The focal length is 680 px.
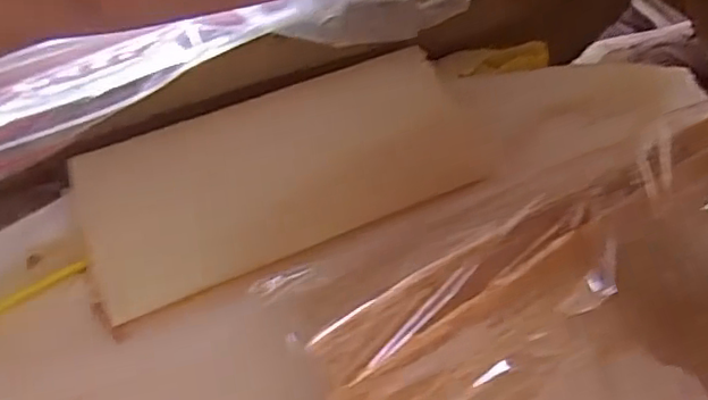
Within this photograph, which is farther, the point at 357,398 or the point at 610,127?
the point at 610,127

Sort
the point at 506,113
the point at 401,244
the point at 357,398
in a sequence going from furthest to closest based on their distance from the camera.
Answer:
1. the point at 506,113
2. the point at 401,244
3. the point at 357,398

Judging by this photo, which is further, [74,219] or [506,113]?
[506,113]

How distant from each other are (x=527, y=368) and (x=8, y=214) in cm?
30.3

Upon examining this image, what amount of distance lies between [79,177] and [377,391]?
0.686 ft

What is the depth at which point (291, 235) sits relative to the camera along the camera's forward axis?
37.1 centimetres

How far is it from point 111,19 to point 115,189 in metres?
0.142

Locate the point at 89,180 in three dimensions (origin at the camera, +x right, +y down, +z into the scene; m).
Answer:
(-0.145, -0.011, 0.374)

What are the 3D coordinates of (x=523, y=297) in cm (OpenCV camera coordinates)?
(7.2, 4.1, 29.1)

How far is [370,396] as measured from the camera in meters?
0.273

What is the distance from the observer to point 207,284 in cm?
35.6

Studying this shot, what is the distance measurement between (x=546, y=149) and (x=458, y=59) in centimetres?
8.3

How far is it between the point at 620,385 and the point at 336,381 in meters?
0.114

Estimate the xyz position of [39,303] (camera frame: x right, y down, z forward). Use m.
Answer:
(-0.161, 0.053, 0.349)

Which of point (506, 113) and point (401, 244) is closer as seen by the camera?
point (401, 244)

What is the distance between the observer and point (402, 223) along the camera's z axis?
378 millimetres

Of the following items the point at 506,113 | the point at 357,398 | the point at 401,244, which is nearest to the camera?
the point at 357,398

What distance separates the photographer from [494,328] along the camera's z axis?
28.5 cm

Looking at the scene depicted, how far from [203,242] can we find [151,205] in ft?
0.119

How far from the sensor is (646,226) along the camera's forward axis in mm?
320

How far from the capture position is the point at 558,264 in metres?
0.300

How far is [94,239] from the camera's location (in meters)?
0.366

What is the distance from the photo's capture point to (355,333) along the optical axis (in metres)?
0.289
